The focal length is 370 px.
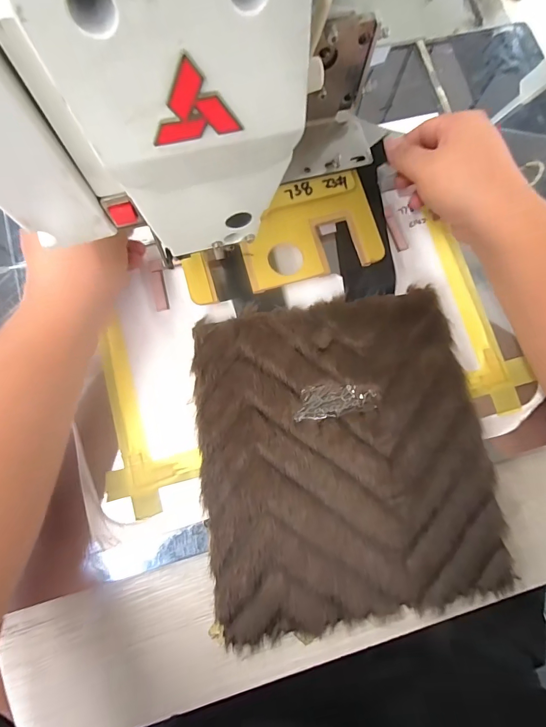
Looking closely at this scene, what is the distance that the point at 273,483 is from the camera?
30.5 cm

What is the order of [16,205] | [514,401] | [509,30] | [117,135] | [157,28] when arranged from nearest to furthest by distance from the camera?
[157,28], [117,135], [16,205], [514,401], [509,30]

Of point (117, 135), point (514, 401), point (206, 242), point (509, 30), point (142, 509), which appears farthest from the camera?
point (509, 30)

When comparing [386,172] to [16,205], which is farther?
[386,172]

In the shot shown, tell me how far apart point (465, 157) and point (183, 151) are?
9.13 inches

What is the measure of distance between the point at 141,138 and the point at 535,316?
0.978 ft

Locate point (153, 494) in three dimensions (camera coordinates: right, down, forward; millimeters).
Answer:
(-100, 109, 310)

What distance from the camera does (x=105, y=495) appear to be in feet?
1.02

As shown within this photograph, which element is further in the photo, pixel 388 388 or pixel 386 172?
pixel 386 172

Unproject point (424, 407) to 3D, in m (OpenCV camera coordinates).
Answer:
(0.131, 0.038, 0.321)

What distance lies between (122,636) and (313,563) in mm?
174

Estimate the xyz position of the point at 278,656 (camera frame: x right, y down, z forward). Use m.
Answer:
(0.004, 0.244, 0.310)

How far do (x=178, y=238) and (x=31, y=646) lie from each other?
1.117ft

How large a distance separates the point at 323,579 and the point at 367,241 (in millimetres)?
297

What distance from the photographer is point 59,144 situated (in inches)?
6.46

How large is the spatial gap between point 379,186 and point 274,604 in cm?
40.2

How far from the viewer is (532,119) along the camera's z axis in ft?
1.36

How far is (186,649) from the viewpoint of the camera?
31.2 centimetres

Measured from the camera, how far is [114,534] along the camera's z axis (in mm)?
306

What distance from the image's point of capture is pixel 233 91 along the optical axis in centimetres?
15.1

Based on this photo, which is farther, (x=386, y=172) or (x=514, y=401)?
(x=386, y=172)

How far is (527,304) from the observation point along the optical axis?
0.960 ft

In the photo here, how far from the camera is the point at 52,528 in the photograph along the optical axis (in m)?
0.33
